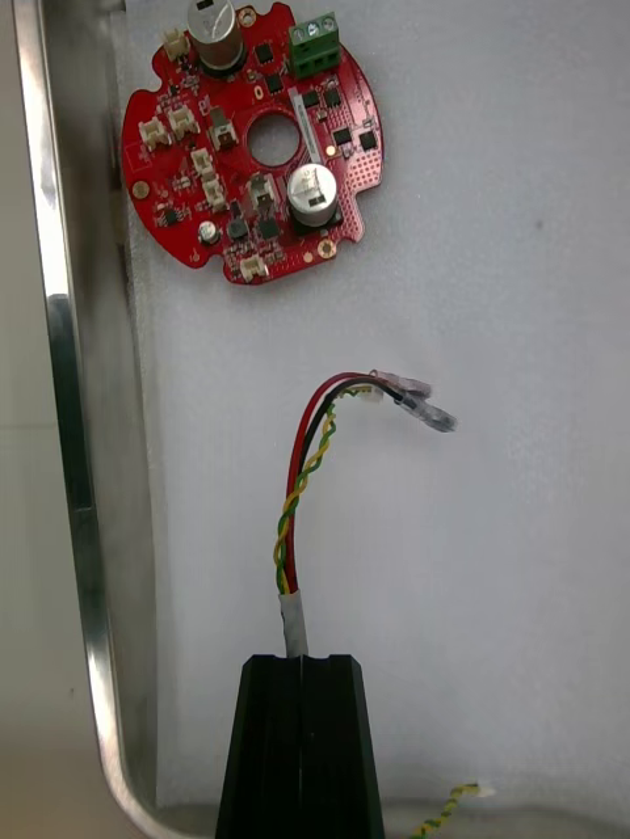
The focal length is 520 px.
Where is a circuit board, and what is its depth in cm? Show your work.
Pixel: (169, 147)
Edges: (129, 188), (374, 103)
Apparent span = sqrt((374 - 129)**2 + (188 - 103)**2) = 259 px
Physical span ~ 9.1 cm
Distance = focal length * physical span / apparent span = 520 * 9.1 / 259 = 18.3 cm
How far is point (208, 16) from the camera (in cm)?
16.2
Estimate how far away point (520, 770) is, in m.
0.189
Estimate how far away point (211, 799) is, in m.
0.211
